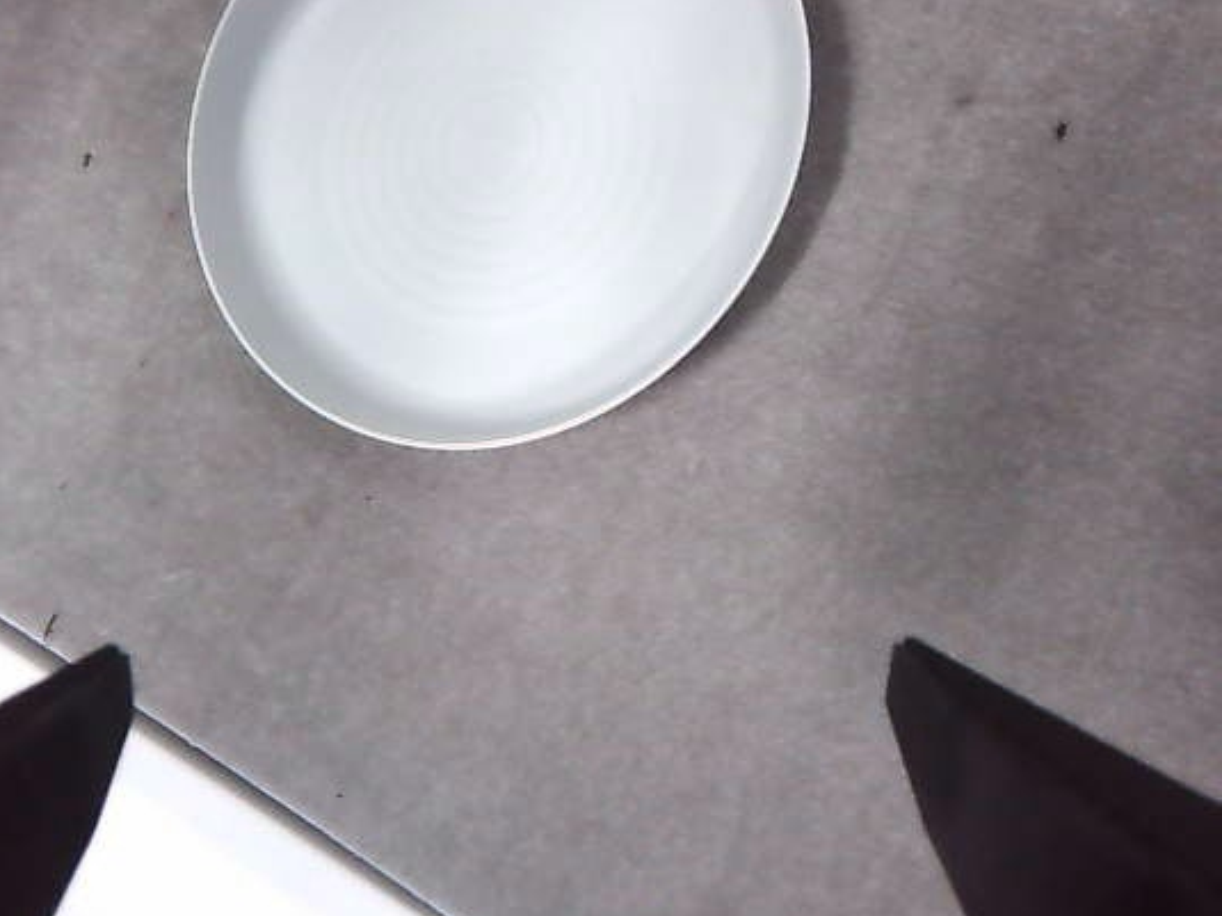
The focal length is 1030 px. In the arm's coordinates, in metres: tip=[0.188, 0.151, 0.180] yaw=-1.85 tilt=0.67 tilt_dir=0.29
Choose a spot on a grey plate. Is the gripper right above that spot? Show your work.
Grey plate: pixel (505, 145)
Spot straight below the gripper: (744, 647)
Offset right in the picture ≈ -0.063 m
Offset up in the picture ≈ 0.143 m
Picture right, in the arm's axes = (cos(yaw), sin(yaw)) = (cos(-1.85), sin(-1.85)) = (-0.276, -0.961)
Picture up, in the arm's axes = (-sin(yaw), cos(yaw)) = (0.961, -0.276)
Move = offset right × picture right + offset up × picture up = -0.063 × (-0.276, -0.961) + 0.143 × (0.961, -0.276) = (0.155, 0.021) m
New position = tip + move = (0.188, 0.151) + (0.155, 0.021) = (0.343, 0.172) m
Length of the move = √(0.155² + 0.021²) = 0.156 m
Lined up (within 0.02 m)? 0.156 ≥ 0.02, so no
